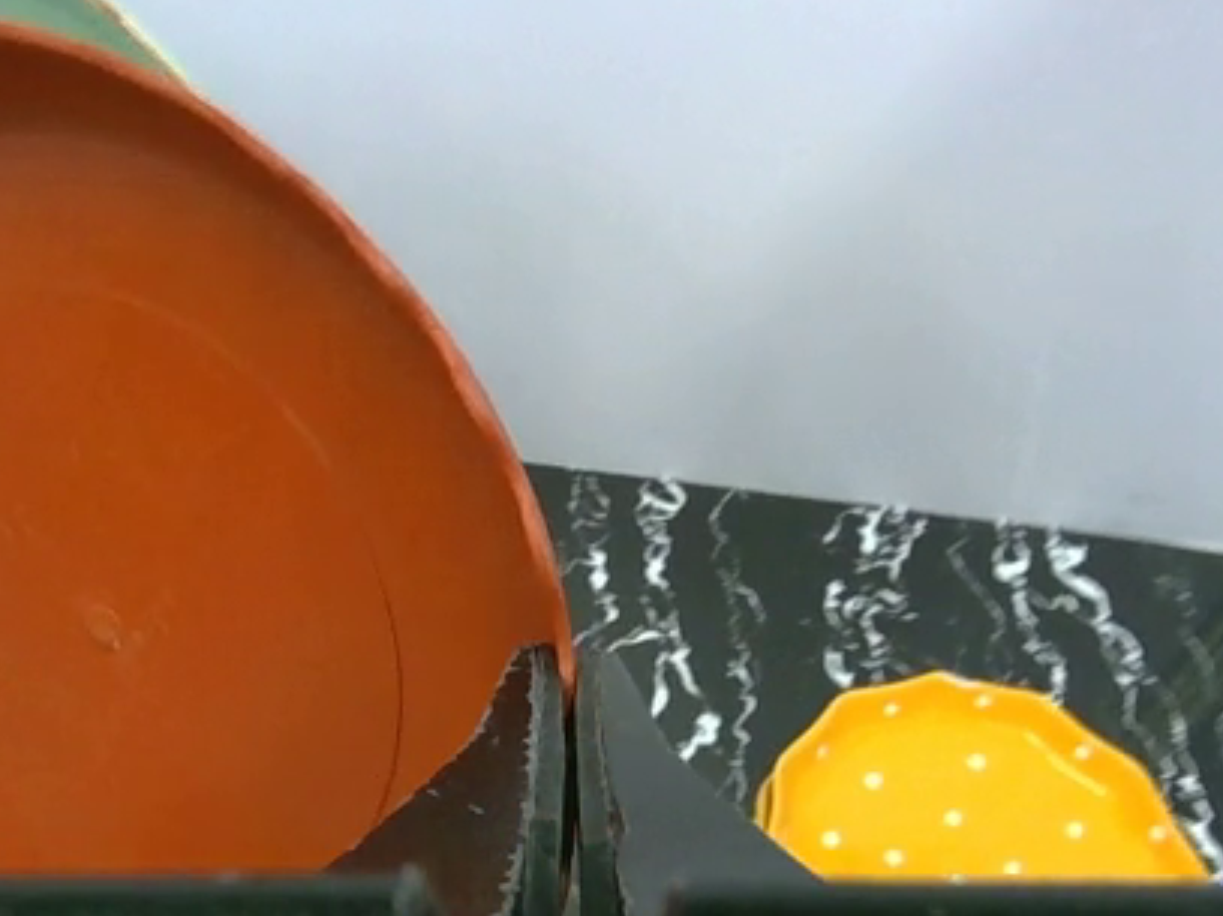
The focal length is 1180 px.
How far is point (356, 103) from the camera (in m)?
0.565
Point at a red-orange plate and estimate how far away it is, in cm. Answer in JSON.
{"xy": [79, 527], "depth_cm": 18.1}
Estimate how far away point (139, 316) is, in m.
0.167
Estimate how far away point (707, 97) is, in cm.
55.4
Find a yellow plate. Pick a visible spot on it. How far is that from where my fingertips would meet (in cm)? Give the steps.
Where the fingertips would meet: at (568, 680), depth ≈ 14.9 cm
Yellow plate: at (936, 776), depth ≈ 53.8 cm
Ahead = object depth − fingertip depth = 53.8 − 14.9 = 38.9 cm
Right of the fingertips ≈ 16.4 cm
Down from the fingertips ≈ 9.5 cm
Straight-line distance = √(ahead² + right² + down²) = √(38.9² + 16.4² + 9.5²) = 43.3 cm
